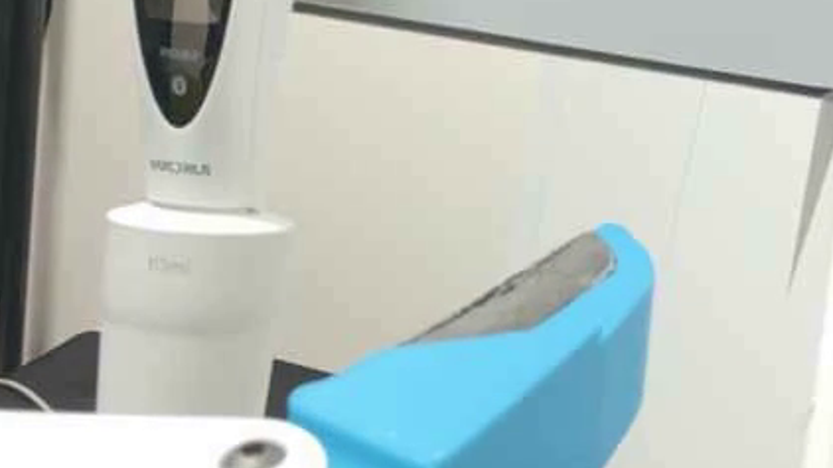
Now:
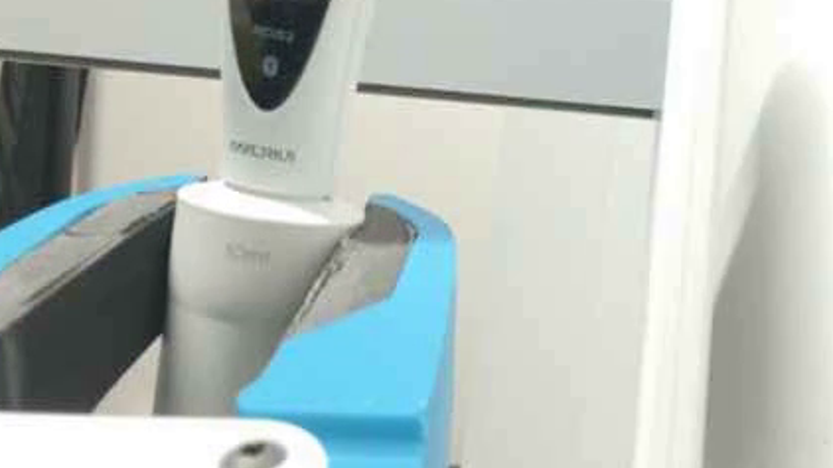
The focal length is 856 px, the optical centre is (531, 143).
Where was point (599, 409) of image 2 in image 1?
[662, 430]
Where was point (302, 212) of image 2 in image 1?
moved
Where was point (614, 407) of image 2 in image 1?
[685, 434]
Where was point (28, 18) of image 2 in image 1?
out of view
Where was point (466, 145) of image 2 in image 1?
[480, 57]
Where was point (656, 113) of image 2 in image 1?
out of view
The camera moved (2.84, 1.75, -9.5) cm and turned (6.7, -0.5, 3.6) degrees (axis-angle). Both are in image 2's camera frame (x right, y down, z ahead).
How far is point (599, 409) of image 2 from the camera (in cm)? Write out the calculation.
Same point in image 1: (662, 430)
Lens distortion: small
With the camera's turn undone = (662, 430) rotated by (-6.7, 0.5, -3.6) degrees = (698, 537)
Shift in y = 537 − 409 = 128 px
Pixels from centre = 537 − 143 = 394 px
Depth = (focal length × move down − pixels from centre × move ahead) / shift = (856 × 1.75 − 394 × (-9.5)) / 128 = (1498 − (-3743)) / 128 = 5241 / 128 = 40.9 cm
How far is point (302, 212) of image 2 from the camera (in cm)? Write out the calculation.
Same point in image 1: it moved, so can't triangulate
Estimated depth ≈ 11.8 cm
